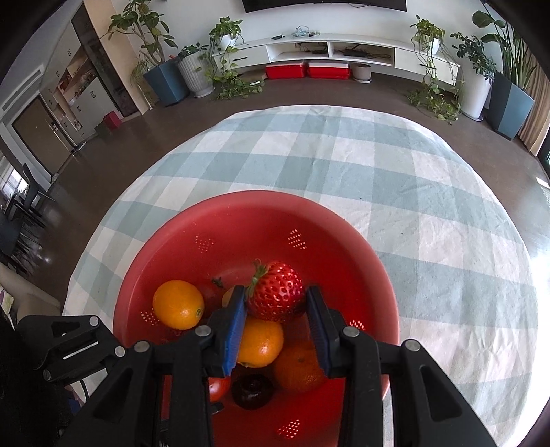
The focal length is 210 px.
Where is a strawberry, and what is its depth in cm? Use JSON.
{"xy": [277, 293], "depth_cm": 10.3}
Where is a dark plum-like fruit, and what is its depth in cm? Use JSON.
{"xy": [252, 390], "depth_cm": 11.3}
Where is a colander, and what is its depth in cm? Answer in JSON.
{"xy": [241, 219], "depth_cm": 16.0}
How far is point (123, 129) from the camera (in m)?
2.04
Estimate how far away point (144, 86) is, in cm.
176.5
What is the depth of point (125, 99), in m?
1.86
